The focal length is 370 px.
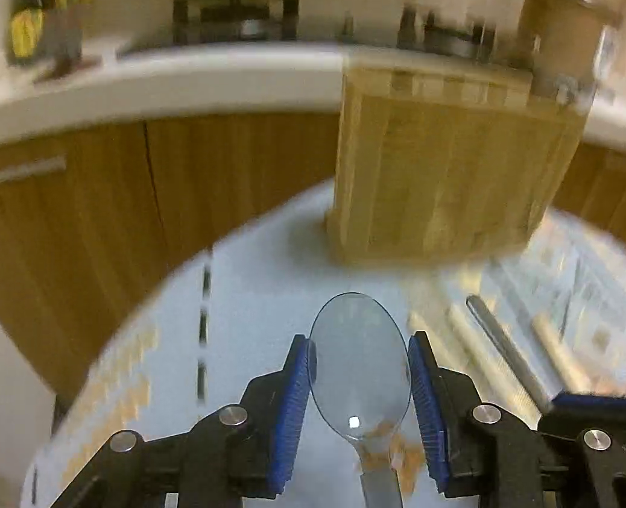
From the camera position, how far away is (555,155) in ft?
0.74

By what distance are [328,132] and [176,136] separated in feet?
0.56

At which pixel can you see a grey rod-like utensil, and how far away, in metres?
[508, 350], 0.227 metres

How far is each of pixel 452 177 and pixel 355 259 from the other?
0.305 feet

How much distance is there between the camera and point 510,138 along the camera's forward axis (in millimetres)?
210

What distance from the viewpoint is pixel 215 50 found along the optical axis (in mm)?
372

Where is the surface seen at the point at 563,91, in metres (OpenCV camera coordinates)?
(0.414, -0.281, 0.479)

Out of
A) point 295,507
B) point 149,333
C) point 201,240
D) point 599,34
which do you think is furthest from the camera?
point 599,34

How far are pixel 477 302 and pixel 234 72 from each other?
0.31m

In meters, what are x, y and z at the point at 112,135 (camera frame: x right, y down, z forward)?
(-0.227, -0.129, 0.356)

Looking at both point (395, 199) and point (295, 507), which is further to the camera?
point (395, 199)

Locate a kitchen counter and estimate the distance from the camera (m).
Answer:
(182, 79), 0.326 m

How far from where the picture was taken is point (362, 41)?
17.65 inches

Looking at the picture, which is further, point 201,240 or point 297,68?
point 201,240

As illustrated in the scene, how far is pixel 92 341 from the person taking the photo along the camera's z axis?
566 millimetres

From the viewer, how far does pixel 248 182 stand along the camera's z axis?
43.3 cm

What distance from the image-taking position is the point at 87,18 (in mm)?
641

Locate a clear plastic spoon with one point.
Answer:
(358,356)

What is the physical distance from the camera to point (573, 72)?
0.62 m

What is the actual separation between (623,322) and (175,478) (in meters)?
0.35

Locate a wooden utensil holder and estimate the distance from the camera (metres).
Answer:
[447,163], 0.221 metres
